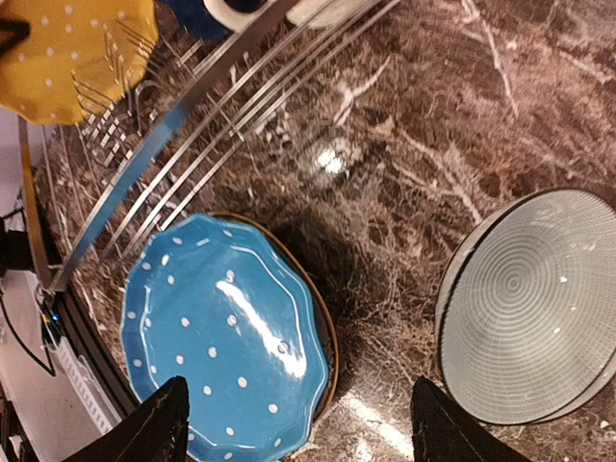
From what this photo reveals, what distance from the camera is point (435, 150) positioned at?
0.209 meters

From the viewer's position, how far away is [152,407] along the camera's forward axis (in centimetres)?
7.2

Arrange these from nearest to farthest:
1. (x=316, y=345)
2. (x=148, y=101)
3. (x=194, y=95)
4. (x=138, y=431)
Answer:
(x=138, y=431), (x=194, y=95), (x=316, y=345), (x=148, y=101)

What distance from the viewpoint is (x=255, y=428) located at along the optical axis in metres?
0.209

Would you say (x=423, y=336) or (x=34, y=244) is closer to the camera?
(x=423, y=336)

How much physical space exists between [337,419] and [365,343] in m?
0.065

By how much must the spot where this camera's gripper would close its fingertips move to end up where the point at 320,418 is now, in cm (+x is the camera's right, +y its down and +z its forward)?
(1.6, 9.0, 13.0)

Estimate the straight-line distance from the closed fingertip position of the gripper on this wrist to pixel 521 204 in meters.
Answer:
0.103

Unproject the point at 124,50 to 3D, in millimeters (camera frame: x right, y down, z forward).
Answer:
(-196, -203, 297)

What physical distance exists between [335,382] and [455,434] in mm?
141

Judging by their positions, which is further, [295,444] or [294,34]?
[294,34]

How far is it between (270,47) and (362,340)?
263 millimetres

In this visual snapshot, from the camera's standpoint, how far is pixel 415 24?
0.221 meters

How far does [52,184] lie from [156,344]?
0.374m

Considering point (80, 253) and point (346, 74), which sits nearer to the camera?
point (80, 253)

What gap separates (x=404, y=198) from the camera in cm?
21.6

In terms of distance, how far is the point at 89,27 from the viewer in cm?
25.7

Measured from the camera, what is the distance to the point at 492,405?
0.399 feet

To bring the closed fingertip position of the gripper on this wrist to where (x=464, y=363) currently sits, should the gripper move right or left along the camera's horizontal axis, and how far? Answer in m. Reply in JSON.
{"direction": "right", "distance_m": 0.078}

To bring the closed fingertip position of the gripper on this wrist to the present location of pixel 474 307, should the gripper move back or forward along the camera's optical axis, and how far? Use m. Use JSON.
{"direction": "forward", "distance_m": 0.057}

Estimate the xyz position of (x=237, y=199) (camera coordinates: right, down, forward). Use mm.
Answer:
(-52, -27, 272)

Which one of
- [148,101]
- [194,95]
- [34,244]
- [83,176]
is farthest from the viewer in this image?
[83,176]

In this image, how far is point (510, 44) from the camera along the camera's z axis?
0.618ft

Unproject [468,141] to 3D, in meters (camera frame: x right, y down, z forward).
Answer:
(0.116, -0.062, 0.200)

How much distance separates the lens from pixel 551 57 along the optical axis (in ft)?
0.572

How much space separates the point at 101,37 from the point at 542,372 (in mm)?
468

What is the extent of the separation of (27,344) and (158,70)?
534mm
